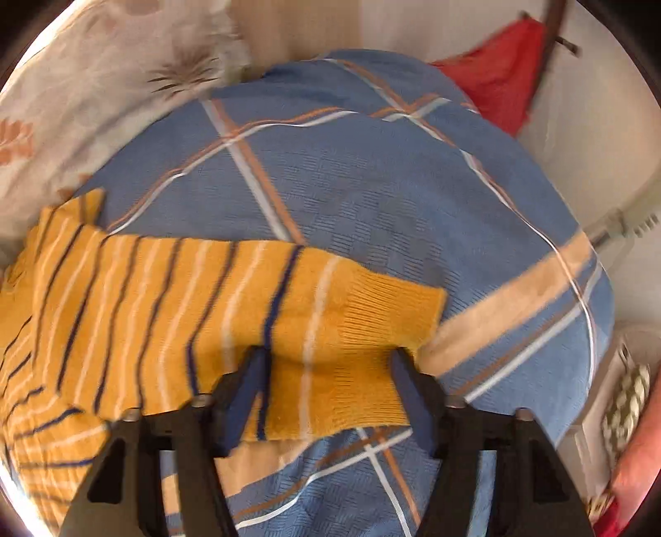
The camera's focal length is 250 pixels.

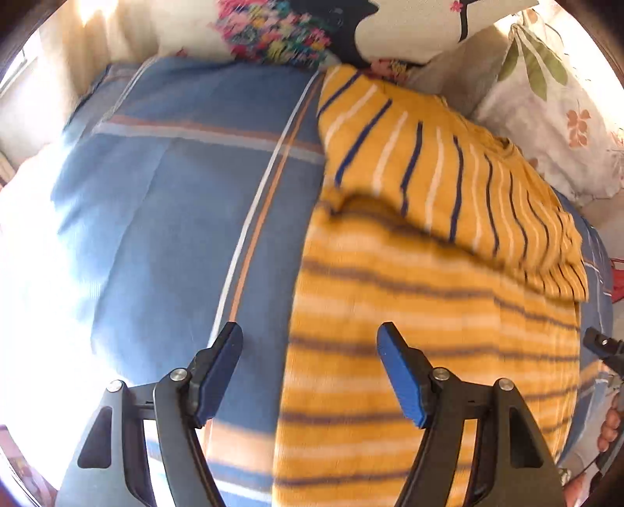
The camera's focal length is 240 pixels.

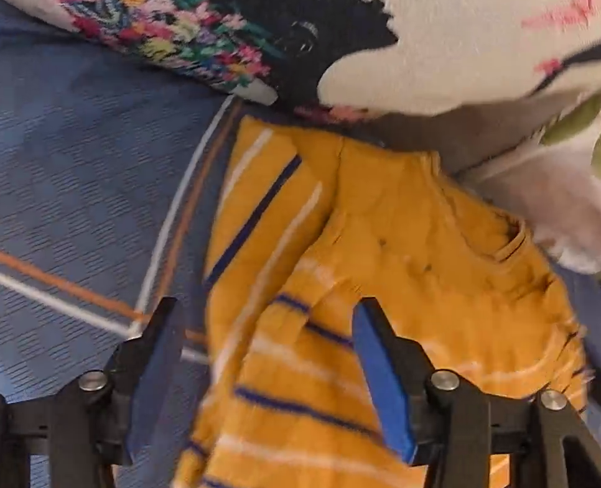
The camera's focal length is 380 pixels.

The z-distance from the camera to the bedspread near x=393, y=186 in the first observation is 155 mm.
